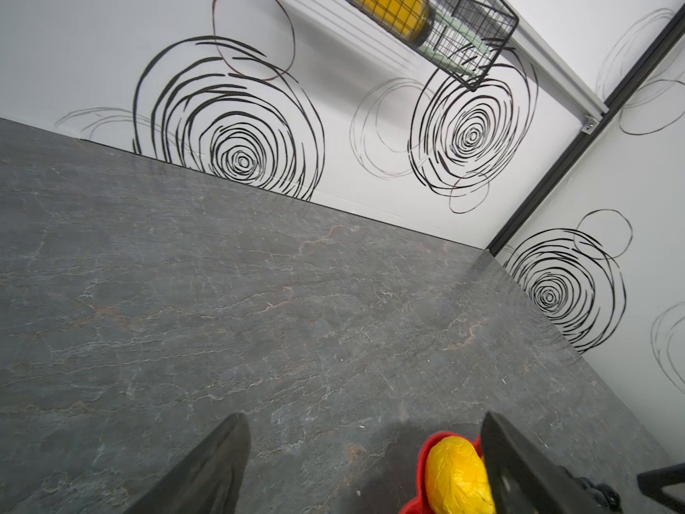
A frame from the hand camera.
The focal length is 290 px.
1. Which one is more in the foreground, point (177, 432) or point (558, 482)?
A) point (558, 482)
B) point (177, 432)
A) point (558, 482)
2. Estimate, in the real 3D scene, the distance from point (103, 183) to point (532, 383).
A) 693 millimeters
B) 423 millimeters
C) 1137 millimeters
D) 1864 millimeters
A) 693 millimeters
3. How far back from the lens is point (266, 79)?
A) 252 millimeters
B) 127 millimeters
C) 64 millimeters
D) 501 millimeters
D) 501 millimeters
